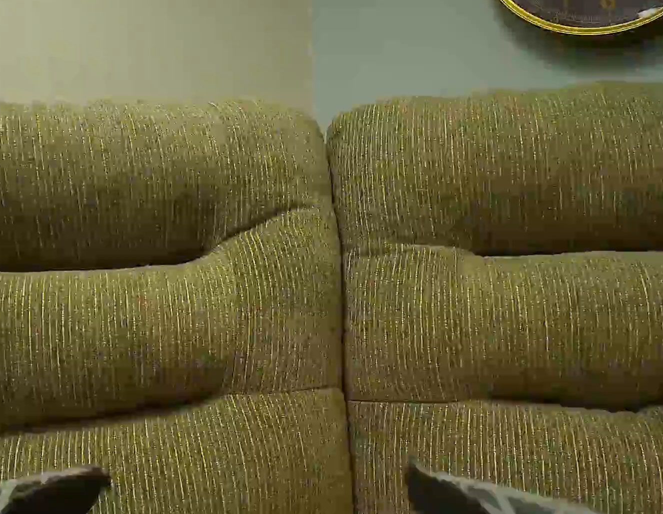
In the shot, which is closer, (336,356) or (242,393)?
(242,393)

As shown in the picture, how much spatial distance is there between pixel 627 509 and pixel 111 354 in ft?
2.041

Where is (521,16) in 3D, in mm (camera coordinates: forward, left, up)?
(1165, -438, 553)

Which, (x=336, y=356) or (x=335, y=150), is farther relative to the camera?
(x=335, y=150)

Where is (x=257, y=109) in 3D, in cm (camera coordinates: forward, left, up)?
(76.1, 10.9, 22.8)

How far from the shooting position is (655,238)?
25.88 inches

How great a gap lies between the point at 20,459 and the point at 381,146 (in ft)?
2.086

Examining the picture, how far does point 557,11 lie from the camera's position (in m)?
1.142

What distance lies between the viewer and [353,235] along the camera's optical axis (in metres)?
0.730

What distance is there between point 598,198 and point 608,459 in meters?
0.333

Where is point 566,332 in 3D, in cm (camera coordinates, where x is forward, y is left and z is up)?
(61.4, -29.3, -8.8)

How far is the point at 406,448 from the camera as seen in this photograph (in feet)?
2.007

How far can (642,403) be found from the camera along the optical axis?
59.9 centimetres

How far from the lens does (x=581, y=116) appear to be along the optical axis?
2.284 feet

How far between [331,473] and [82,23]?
111.2 cm

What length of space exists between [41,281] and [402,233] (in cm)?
48.4

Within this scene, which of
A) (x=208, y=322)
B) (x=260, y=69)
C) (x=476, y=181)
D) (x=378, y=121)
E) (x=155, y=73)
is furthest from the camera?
(x=260, y=69)

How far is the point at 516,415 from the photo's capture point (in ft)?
2.001

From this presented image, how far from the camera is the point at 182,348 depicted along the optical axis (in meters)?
0.565

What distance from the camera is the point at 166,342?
1.832 ft

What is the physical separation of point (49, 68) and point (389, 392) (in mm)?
988

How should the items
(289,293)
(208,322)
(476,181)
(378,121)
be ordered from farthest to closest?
(378,121), (476,181), (289,293), (208,322)

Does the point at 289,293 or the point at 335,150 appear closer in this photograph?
the point at 289,293
